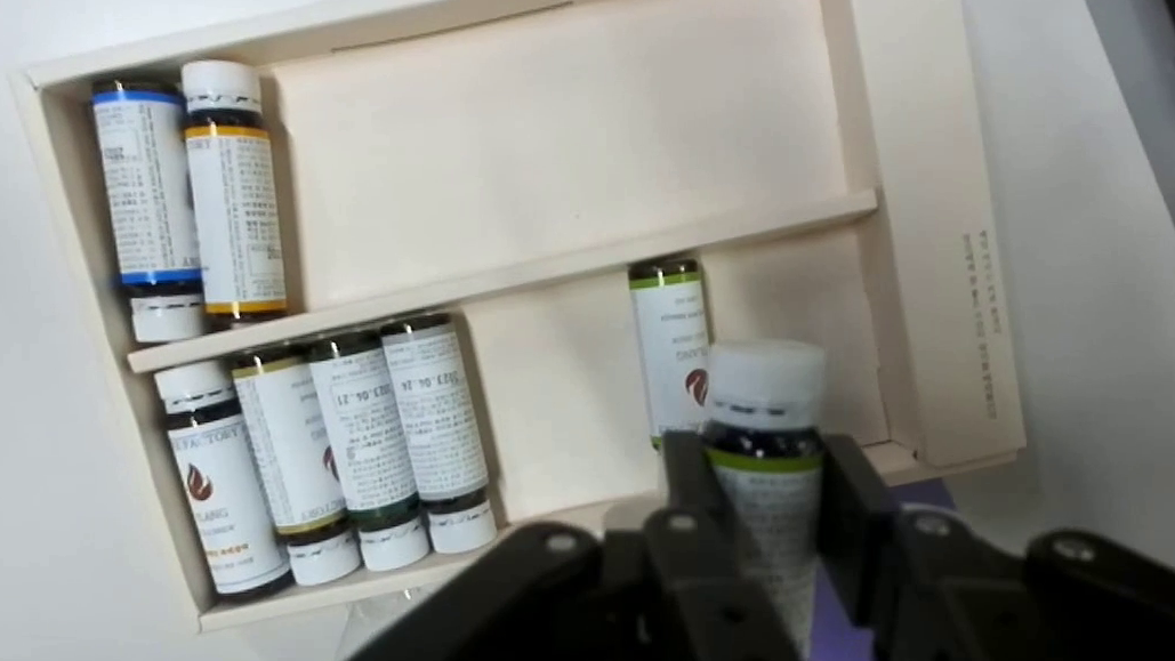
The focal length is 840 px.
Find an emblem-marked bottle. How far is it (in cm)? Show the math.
Location: (136, 105)
Edge pixels: (136, 80), (161, 341)
Apparent size = √((161 − 136)² + (341 − 80)²) = 262 px
Real size ≈ 7.9 cm
Depth = focal length × real size / apparent size = 840 × 7.9 / 262 = 25.3 cm
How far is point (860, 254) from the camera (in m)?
0.294
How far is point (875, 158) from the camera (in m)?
0.268
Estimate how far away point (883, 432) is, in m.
0.303
